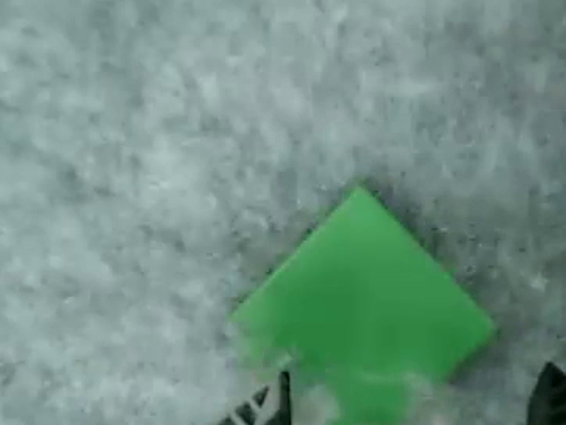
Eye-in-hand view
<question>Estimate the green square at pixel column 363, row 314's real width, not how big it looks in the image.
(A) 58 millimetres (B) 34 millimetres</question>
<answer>(B) 34 millimetres</answer>
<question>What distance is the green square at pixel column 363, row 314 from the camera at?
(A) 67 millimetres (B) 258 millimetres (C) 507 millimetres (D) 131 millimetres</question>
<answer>(D) 131 millimetres</answer>
